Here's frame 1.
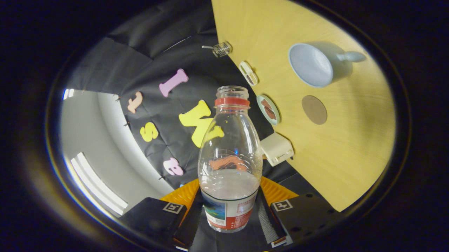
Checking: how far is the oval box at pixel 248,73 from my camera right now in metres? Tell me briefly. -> Its depth is about 0.508 m.
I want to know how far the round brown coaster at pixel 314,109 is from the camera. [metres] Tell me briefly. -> It's roughly 0.242 m from the lens.
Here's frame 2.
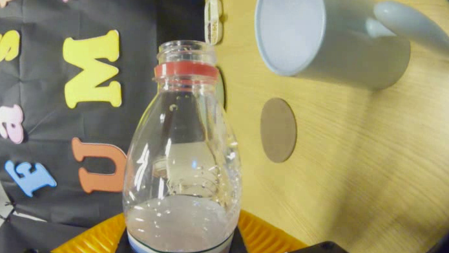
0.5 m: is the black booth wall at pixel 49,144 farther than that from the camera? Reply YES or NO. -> YES
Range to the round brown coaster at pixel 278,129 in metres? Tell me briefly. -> Maybe 0.330 m.
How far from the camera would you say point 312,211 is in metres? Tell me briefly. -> Its depth is about 0.233 m.
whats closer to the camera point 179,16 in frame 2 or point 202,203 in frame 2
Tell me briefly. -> Looks like point 202,203 in frame 2.
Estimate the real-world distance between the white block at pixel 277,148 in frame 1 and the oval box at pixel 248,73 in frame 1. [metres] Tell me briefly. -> Straight line: 0.463 m.
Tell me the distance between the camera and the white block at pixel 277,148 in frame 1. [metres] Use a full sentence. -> The camera is 0.540 m from the white block at pixel 277,148 in frame 1.
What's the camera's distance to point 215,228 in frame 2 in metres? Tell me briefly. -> About 0.089 m.
